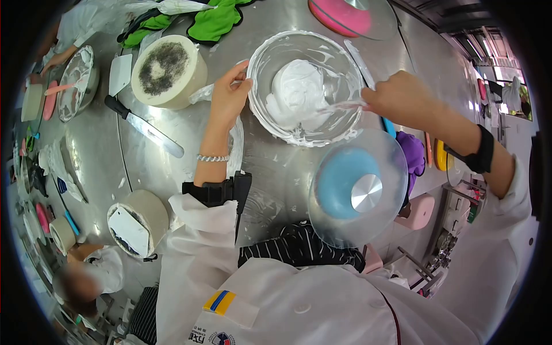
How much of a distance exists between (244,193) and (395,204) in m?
0.403

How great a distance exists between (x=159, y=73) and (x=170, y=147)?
0.178 meters

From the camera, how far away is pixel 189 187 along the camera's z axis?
25.5 centimetres

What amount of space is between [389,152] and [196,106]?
482mm

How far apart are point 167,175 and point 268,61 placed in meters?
0.342

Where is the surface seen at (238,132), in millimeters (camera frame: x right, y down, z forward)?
(-76, -93, 353)

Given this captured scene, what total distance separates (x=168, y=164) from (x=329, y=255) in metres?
0.428

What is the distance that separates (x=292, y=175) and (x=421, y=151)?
1.361ft

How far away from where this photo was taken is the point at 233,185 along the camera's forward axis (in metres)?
0.277

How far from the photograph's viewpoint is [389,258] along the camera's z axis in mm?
2144

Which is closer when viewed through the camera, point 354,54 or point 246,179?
point 246,179

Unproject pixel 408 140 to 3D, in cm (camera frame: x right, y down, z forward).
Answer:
(39.3, -10.8, 40.3)

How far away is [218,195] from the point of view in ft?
0.837

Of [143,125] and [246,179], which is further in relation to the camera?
[143,125]

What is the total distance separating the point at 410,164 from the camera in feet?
1.363

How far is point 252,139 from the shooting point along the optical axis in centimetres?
38.2

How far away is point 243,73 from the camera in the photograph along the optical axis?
0.879ft

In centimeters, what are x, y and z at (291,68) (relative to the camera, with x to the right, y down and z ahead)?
(3.6, -23.7, 33.1)

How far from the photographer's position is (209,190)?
0.245 meters

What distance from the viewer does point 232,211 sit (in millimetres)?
278
